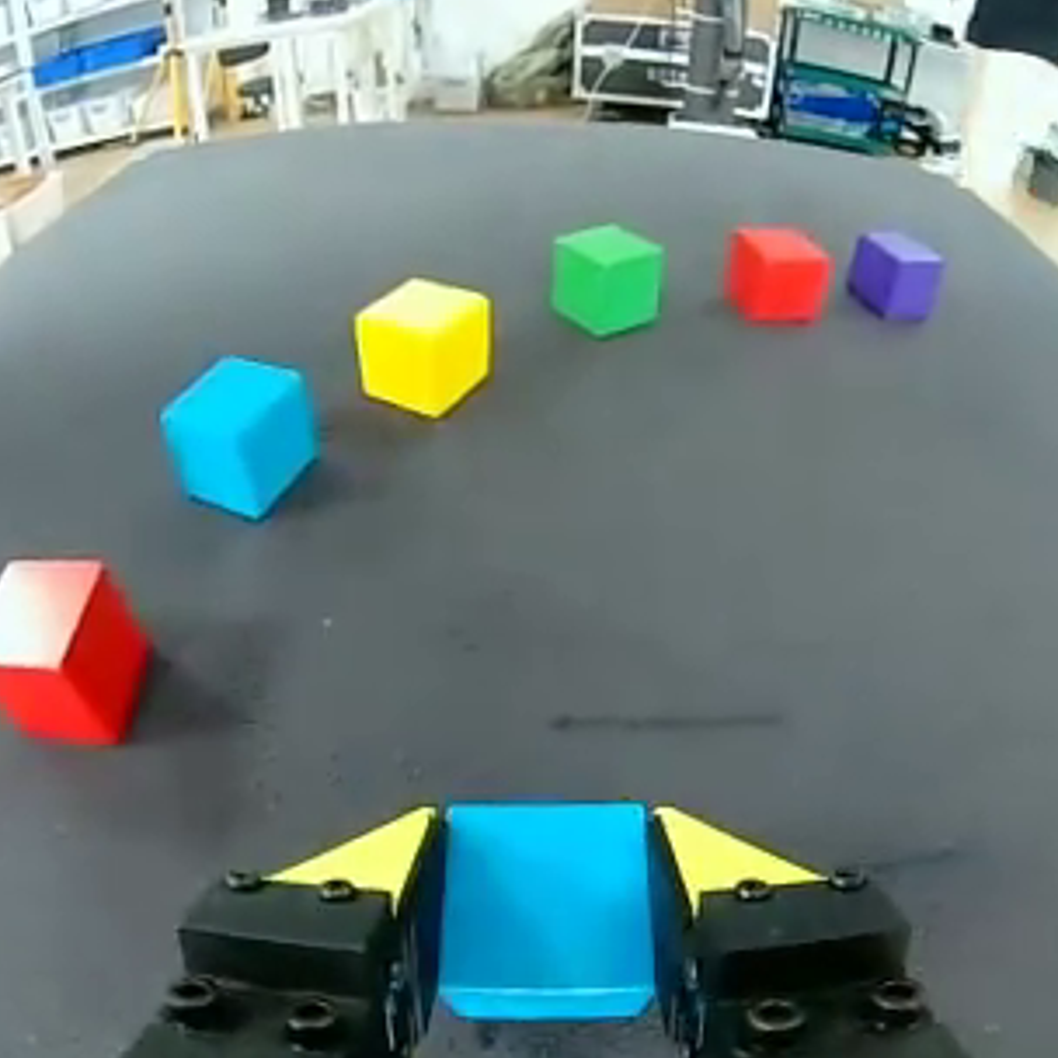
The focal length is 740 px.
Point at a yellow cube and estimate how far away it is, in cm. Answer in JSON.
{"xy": [422, 335], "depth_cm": 20.7}
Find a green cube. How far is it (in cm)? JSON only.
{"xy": [607, 273], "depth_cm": 24.6}
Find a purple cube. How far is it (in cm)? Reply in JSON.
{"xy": [892, 273], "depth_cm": 28.0}
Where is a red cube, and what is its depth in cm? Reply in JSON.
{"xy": [57, 649], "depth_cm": 12.1}
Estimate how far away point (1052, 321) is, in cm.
32.0
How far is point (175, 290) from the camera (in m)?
0.287
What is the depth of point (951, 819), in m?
0.139
